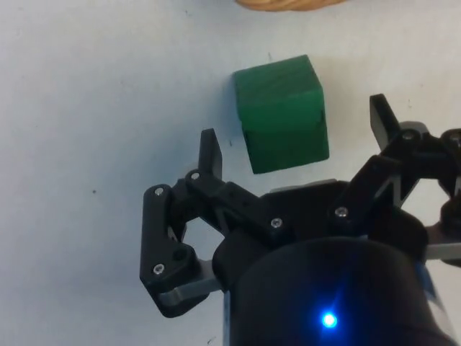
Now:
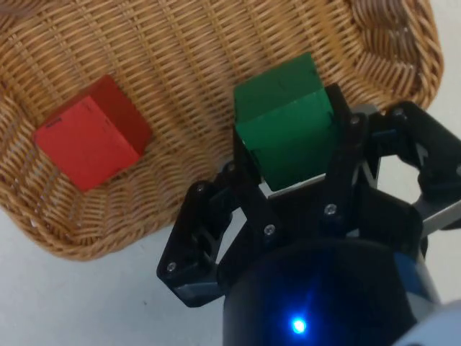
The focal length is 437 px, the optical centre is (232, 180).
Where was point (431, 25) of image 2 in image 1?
out of view
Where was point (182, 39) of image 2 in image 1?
out of view
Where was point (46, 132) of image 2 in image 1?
out of view
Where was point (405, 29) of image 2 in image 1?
out of view
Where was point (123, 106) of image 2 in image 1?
out of view
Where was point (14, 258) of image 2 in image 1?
[82, 12]
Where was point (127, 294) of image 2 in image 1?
[215, 124]
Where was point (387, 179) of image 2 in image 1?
out of view
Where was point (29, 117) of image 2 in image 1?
out of view
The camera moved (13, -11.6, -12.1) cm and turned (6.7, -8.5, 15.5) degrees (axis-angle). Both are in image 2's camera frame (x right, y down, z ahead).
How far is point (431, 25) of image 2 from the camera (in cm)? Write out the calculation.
Same point in image 1: out of view, so can't triangulate
Estimated depth ≈ 25.5 cm
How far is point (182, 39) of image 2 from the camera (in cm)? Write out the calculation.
Same point in image 1: out of view, so can't triangulate
Estimated depth ≈ 30.3 cm
